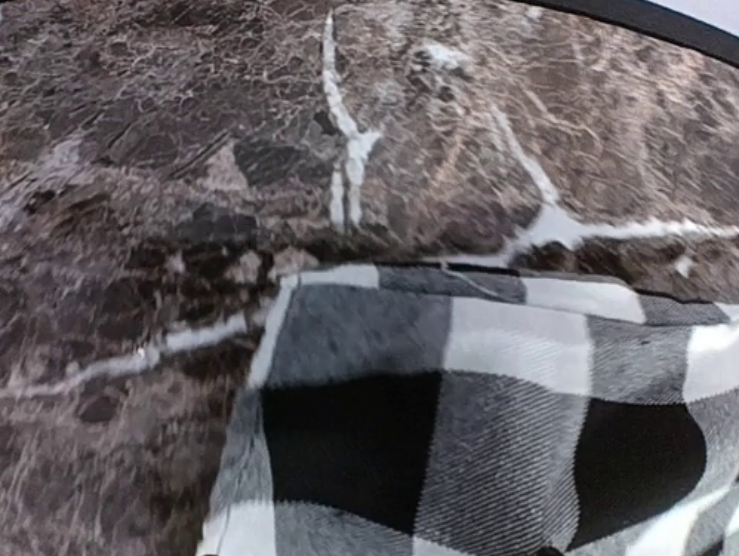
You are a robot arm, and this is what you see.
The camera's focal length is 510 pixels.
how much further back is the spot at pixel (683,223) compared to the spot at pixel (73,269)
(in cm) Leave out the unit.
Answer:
3.3
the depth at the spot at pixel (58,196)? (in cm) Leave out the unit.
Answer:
13.4
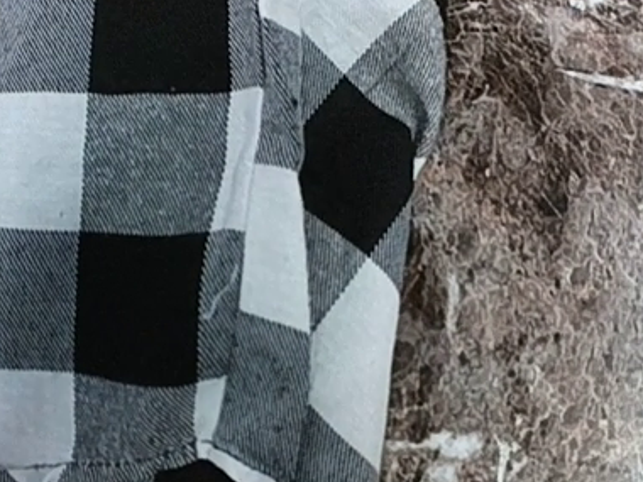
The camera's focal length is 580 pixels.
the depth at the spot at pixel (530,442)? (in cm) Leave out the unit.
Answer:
15.3
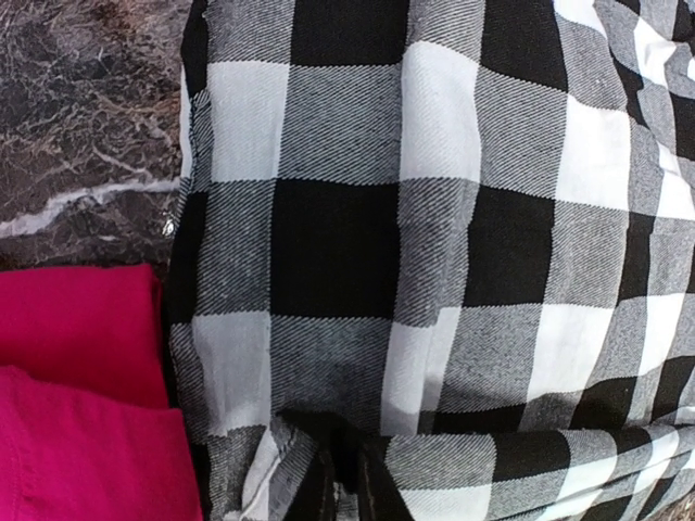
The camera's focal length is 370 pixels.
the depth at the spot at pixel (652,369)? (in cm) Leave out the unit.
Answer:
14.0
